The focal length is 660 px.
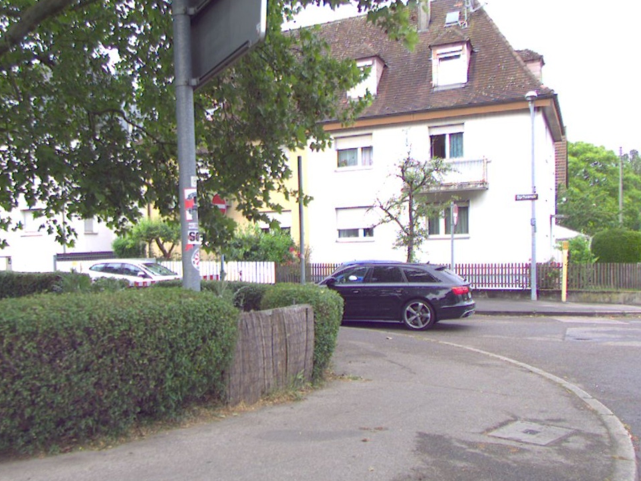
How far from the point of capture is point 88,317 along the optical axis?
430cm

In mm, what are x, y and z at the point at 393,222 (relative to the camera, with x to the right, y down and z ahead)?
(2848, -680, 27431)

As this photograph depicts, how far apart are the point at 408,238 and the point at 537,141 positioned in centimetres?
570

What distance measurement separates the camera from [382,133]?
27.6 meters

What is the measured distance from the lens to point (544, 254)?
25568 millimetres

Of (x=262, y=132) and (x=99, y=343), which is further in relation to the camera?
(x=262, y=132)

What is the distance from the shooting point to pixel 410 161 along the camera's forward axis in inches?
926

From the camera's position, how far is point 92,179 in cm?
841

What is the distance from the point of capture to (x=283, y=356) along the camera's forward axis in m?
7.28

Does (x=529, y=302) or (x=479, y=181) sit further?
(x=479, y=181)

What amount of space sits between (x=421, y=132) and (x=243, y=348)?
2201 cm

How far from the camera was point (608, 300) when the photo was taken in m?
21.5

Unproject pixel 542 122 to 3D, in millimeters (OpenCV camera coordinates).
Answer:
(7778, -4033, 25554)

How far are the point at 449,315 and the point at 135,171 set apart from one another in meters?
8.46

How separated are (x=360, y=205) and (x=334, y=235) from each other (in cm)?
158

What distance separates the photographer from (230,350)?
5.68 m

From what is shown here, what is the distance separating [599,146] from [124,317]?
7793 centimetres

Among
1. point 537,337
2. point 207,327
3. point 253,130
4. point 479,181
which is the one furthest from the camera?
point 479,181

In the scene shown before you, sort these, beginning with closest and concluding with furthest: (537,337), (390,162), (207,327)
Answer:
1. (207,327)
2. (537,337)
3. (390,162)

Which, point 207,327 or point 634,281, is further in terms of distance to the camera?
point 634,281

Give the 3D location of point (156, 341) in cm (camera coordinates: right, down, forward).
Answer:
(-124, 74, 485)

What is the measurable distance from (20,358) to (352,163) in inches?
975

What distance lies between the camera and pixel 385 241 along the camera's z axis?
27.5 meters
